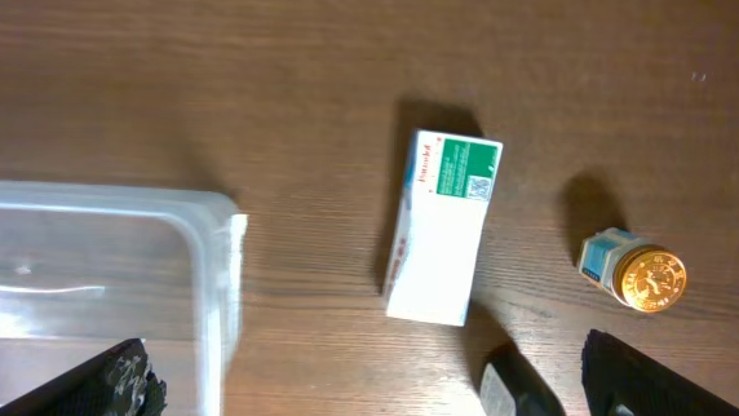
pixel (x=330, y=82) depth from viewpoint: 27 cm.
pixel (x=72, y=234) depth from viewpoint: 27 cm.
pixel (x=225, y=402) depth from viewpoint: 31 cm.
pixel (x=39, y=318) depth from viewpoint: 28 cm.
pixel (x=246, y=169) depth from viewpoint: 28 cm.
